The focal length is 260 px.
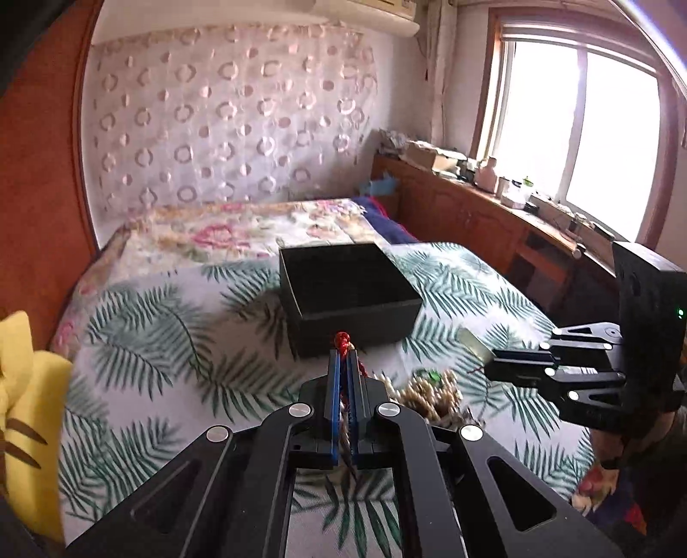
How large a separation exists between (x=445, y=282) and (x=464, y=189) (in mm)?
1302

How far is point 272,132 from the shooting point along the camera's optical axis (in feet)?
5.533

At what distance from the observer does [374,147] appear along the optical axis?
2077mm

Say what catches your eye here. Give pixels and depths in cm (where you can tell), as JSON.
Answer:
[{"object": "yellow plush toy", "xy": [26, 412]}, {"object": "open black box", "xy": [348, 292], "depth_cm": 33.4}, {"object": "wooden counter", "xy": [494, 206], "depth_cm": 123.6}, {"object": "bangle", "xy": [475, 346]}]

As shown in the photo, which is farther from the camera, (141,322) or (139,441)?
(141,322)

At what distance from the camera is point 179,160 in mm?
1492

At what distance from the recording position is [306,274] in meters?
0.328

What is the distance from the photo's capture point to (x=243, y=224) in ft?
3.780

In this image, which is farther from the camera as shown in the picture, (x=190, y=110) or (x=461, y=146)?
(x=461, y=146)

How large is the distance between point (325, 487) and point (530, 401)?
23.8 cm

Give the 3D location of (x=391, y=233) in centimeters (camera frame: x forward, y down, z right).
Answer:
(123.5, -28.1, 23.3)

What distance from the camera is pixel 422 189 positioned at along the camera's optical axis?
1715mm

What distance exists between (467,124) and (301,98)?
1.305m

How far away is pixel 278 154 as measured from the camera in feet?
5.965

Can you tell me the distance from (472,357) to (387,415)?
24.9 centimetres

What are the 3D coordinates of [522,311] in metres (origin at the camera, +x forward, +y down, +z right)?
(0.364, 0.032, 0.298)

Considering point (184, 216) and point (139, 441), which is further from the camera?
point (184, 216)

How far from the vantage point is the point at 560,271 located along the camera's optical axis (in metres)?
0.943
